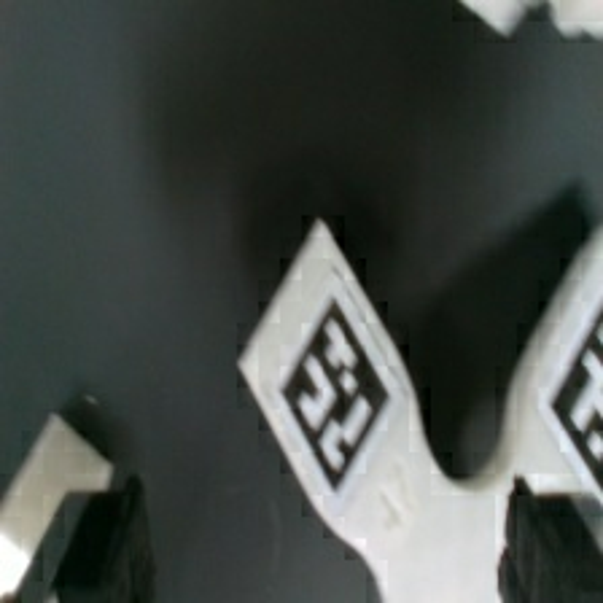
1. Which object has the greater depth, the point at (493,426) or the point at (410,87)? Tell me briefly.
The point at (493,426) is the more distant one.
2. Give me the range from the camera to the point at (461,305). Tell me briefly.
Approximately 12.1 cm.
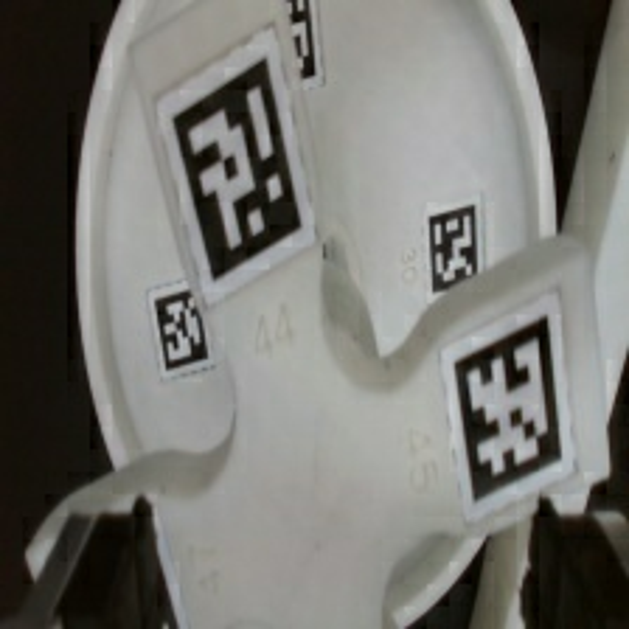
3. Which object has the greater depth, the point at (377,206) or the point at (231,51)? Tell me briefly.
The point at (377,206) is the more distant one.
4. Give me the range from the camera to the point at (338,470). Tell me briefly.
Approximately 9.9 cm.
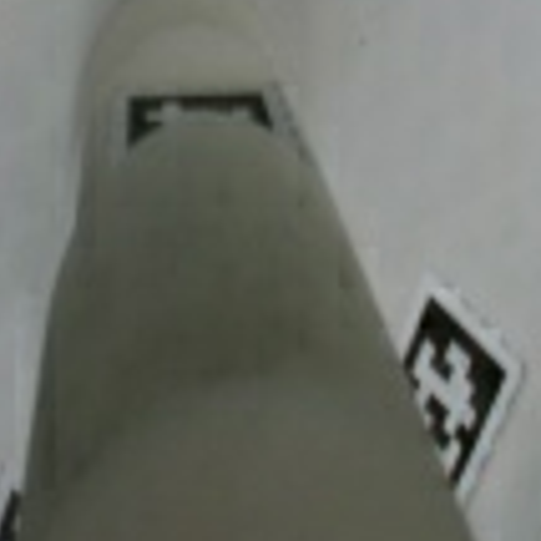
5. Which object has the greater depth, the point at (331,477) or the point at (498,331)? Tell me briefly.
The point at (498,331) is the more distant one.
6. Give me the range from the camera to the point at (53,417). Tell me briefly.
Approximately 7.4 cm.
